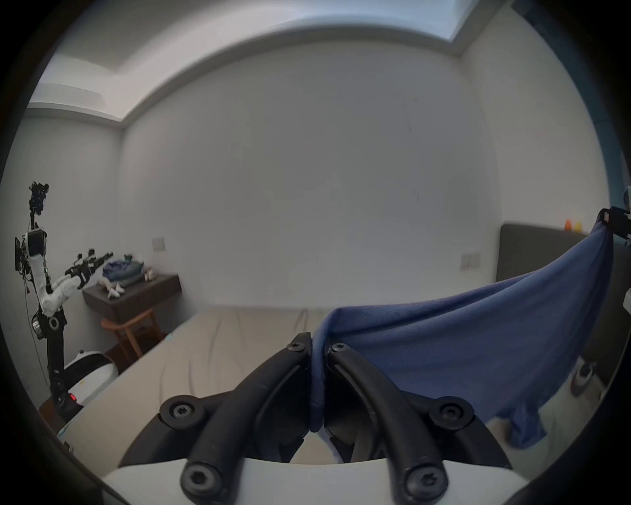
depth from camera for the point at <225, 190>
A rough figure will do. -> 0.98 meters, roughly.
Depth reading at the point at <225, 357>? A rough figure will do. -> 0.66 meters from the camera.
Depth to the point at <181, 322>, please. A rough figure will do. -> 1.27 meters from the camera.
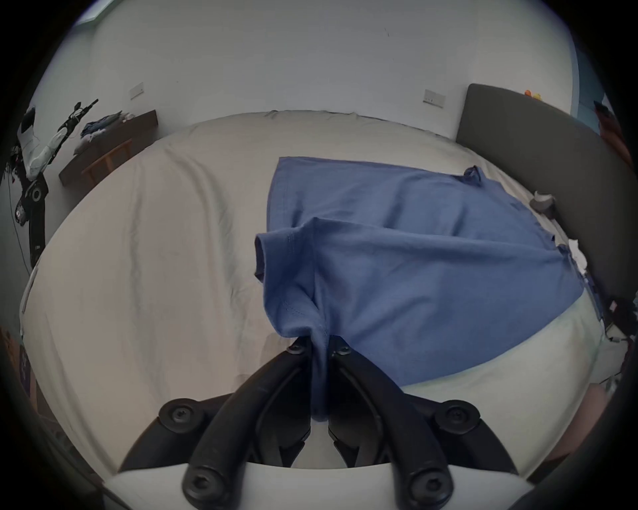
depth from camera for the point at <412, 298>
A rough figure will do. -> 0.15 meters, roughly.
Depth reading at the point at <161, 169>? A rough figure will do. -> 0.35 meters from the camera.
Depth to the point at <275, 211>, please. A rough figure will do. -> 0.22 meters from the camera.
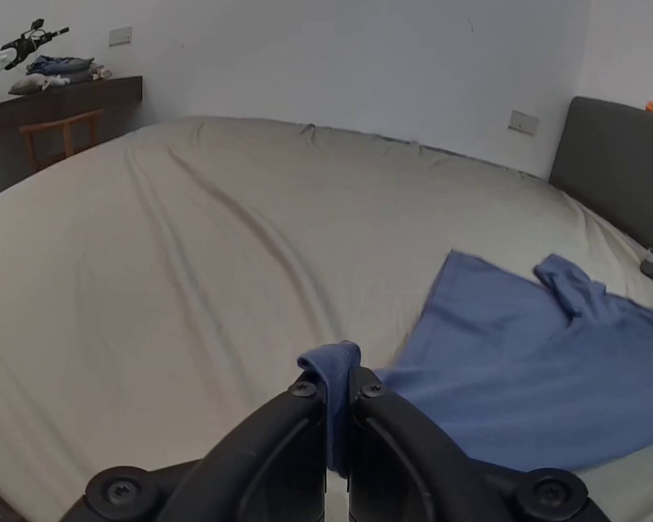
depth from camera for the point at <131, 170>
A rough figure will do. -> 0.63 meters, roughly.
Depth reading at the point at <321, 445>? A rough figure will do. -> 0.09 meters from the camera.
Depth to the point at <376, 467>, please. A rough figure will do. -> 0.07 meters from the camera.
